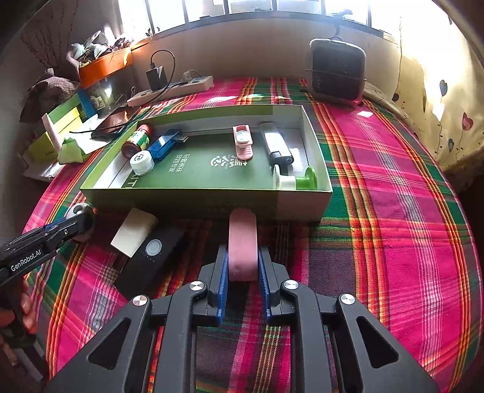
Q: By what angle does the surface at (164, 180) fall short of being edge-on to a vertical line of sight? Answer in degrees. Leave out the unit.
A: 90
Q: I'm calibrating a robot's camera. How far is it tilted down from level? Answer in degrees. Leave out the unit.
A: 49
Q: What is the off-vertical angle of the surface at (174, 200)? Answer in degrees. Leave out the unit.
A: 1
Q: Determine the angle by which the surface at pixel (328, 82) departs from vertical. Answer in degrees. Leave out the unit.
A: 4
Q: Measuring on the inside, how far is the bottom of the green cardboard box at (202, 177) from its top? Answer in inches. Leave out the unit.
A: 1.3
